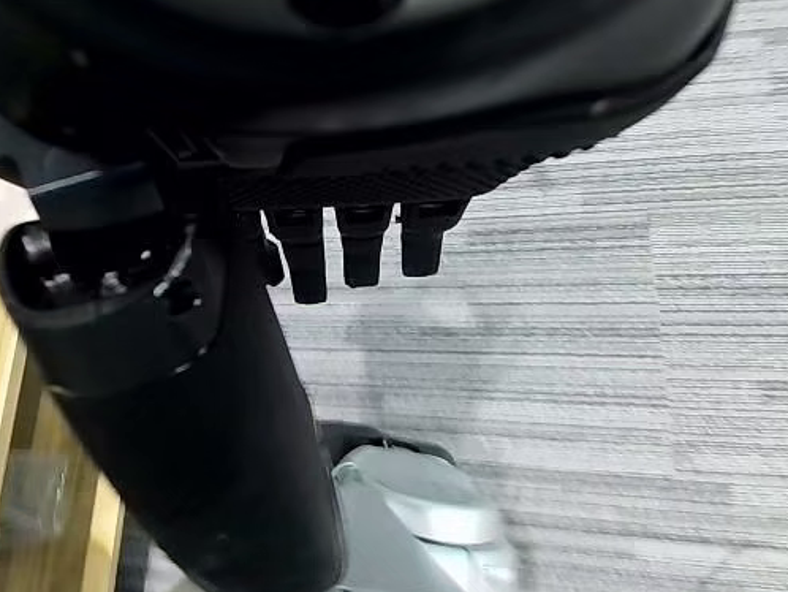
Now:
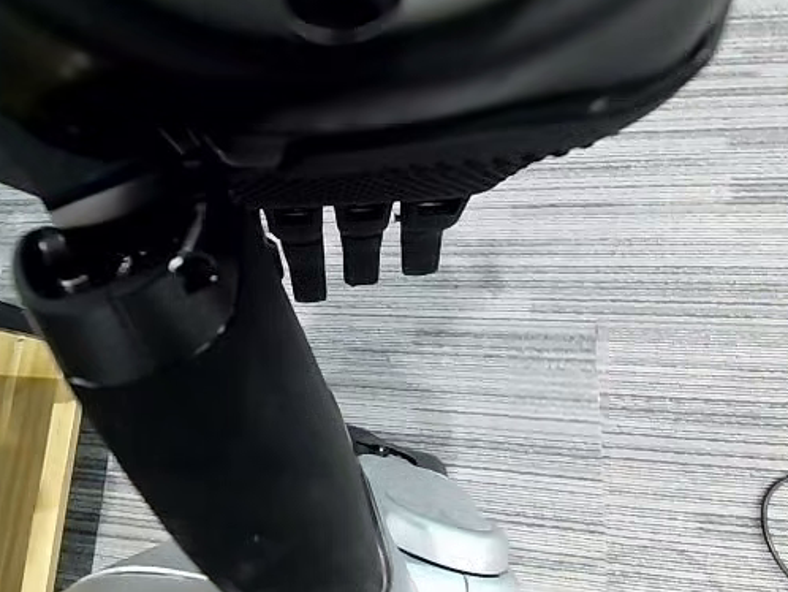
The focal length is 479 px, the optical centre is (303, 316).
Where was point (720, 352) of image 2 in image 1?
[774, 229]
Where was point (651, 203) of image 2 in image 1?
[694, 98]
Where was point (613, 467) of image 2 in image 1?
[672, 343]
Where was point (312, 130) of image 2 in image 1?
on the gripper
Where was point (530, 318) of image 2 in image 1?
[581, 212]
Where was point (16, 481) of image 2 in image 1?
hidden
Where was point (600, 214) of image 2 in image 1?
hidden
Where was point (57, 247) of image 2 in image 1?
on the gripper
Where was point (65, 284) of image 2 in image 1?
on the gripper
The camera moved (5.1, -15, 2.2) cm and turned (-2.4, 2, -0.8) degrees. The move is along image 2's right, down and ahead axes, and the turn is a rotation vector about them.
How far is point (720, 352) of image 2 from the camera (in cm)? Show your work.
In image 1: (774, 229)
Lens distortion: small
Corrected for the turn = (774, 229) rotated by (2.4, -2, 0.8) degrees = (747, 218)
Shift in y = 218 - 352 = -134 px
Pixels from centre = 218 - 316 = -98 px
Depth = (focal length × move down - pixels from centre × move ahead) / shift = (479 × (-15) - (-98) × 2.2) / (-134) = (-7185 - (-215.6)) / (-134) = -6969.4 / (-134) = 52.0 cm
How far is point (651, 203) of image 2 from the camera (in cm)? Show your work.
In image 1: (694, 98)
Lens distortion: small
Corrected for the turn = (694, 98) rotated by (2.4, -2, 0.8) degrees = (677, 85)
Shift in y = 85 - 203 = -118 px
Pixels from centre = 85 - 316 = -231 px
Depth = (focal length × move down - pixels from centre × move ahead) / shift = (479 × (-15) - (-231) × 2.2) / (-118) = (-7185 - (-508.2)) / (-118) = -6676.8 / (-118) = 56.6 cm
